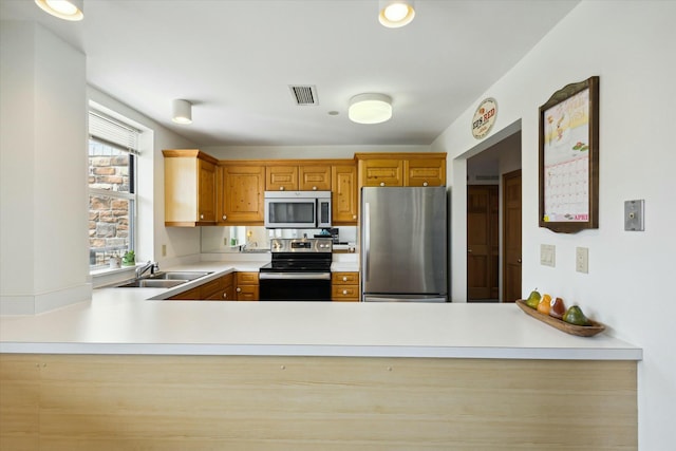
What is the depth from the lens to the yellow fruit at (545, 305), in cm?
143.4
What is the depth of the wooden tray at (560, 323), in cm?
124.3
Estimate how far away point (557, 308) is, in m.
1.384
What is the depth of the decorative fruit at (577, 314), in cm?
124.6
